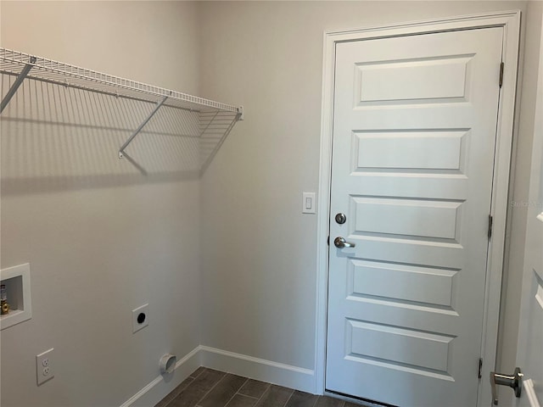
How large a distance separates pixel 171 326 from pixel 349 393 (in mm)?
1122

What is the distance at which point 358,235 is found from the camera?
2.20 metres

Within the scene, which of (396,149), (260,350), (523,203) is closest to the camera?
(523,203)

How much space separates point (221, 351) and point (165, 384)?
43 centimetres

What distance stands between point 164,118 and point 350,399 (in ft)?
6.37

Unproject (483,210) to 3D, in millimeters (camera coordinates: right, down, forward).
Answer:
(1031, 35, 1930)

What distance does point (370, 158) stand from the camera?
212 cm

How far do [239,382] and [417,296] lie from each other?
4.04 feet

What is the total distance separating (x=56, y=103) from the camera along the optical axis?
160 cm

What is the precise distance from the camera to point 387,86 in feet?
6.72

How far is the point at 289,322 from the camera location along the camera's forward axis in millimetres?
2420

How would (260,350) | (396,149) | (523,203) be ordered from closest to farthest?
(523,203), (396,149), (260,350)

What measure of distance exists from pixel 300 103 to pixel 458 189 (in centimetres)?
95

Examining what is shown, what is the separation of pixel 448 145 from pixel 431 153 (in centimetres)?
9

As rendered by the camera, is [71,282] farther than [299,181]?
No

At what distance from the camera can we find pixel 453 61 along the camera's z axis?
1922 millimetres

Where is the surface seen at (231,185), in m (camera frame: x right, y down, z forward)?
(-0.25, -0.11, 2.48)

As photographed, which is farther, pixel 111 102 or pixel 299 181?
pixel 299 181

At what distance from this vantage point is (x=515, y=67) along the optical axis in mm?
1803

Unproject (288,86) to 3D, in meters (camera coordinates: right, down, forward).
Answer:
(0.10, -0.67, 2.27)

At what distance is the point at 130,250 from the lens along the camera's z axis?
6.63 ft

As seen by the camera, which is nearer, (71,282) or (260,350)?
(71,282)

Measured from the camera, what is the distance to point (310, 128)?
88.0 inches
